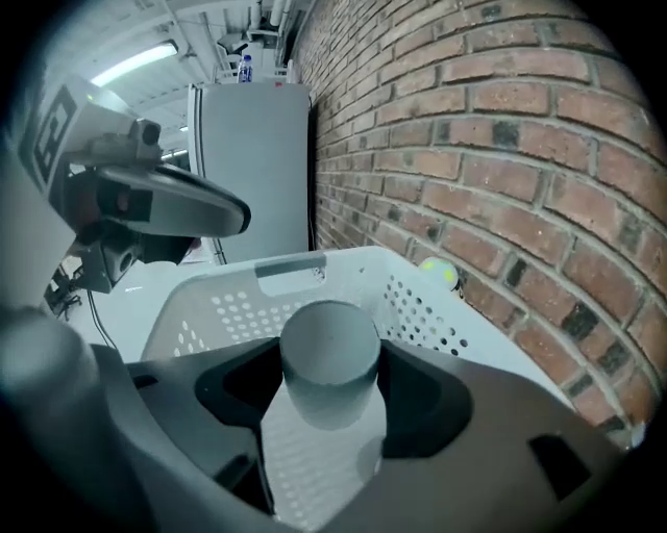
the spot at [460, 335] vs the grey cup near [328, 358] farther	The spot at [460, 335].
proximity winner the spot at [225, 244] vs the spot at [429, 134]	The spot at [429, 134].
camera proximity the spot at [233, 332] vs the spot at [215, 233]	The spot at [215, 233].
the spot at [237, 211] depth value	9 centimetres.
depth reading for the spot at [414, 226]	30 centimetres.
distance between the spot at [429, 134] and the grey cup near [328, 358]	36 centimetres.
